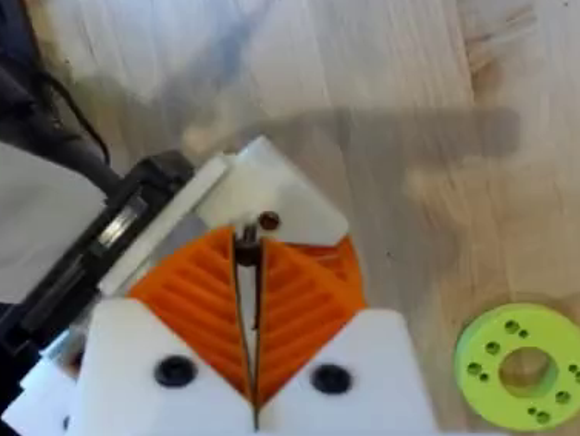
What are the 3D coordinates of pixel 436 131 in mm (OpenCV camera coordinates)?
(97, -58, 389)

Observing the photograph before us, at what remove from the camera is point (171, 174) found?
21.6 cm

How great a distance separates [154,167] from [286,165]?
5.1 cm

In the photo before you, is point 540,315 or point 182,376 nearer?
point 182,376

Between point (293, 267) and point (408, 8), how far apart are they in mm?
265

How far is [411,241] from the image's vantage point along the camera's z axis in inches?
15.85

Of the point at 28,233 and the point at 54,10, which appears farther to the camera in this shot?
the point at 54,10

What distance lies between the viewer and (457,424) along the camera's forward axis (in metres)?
0.423

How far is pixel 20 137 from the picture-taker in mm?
221

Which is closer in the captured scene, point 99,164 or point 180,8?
point 99,164

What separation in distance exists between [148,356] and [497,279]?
0.316 metres

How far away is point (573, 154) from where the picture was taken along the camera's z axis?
386 mm

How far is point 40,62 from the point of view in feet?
1.306

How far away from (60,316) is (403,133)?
0.258 m

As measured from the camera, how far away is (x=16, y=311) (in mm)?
216

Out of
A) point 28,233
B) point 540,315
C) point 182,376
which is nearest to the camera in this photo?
point 182,376

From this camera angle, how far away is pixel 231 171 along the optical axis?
0.216m

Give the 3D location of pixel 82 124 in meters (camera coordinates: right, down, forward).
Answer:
(-0.153, -0.069, 0.403)

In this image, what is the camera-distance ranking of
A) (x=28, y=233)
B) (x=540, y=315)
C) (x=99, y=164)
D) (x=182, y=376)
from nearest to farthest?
(x=182, y=376), (x=28, y=233), (x=99, y=164), (x=540, y=315)

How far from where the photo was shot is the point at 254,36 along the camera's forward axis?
387 millimetres

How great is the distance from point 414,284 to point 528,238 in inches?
3.20

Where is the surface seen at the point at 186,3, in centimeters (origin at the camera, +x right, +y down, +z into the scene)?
(-7.2, -14.8, 38.6)

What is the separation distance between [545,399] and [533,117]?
0.190 meters
